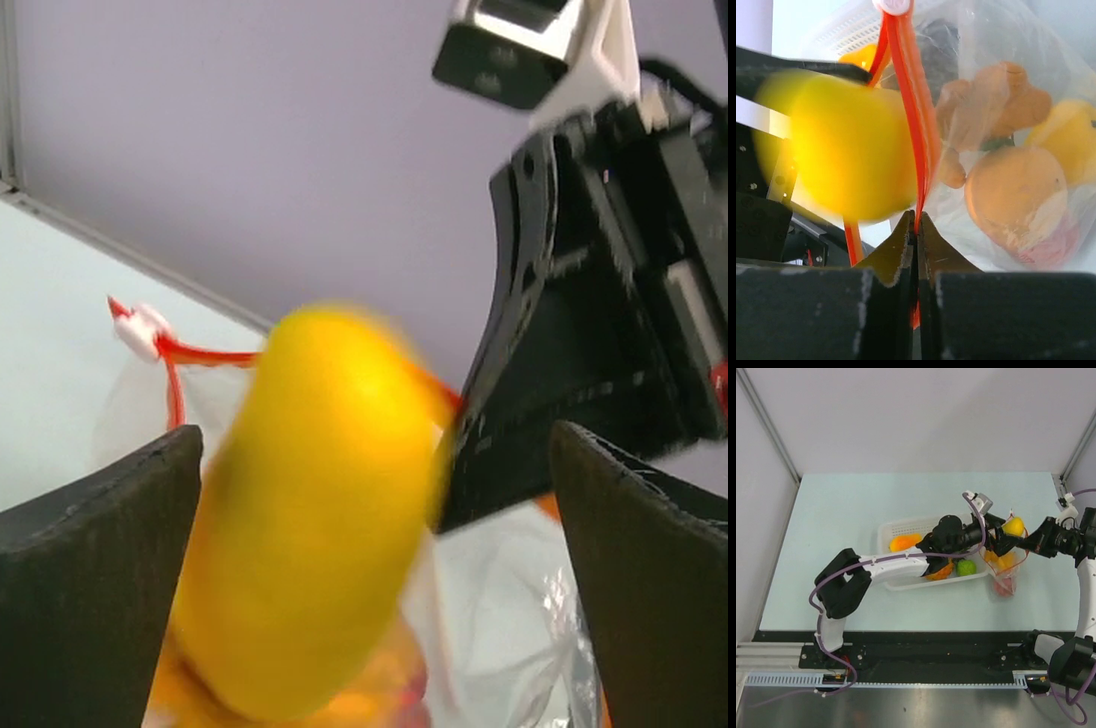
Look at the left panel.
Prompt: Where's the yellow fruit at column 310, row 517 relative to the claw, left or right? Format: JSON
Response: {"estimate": "left"}

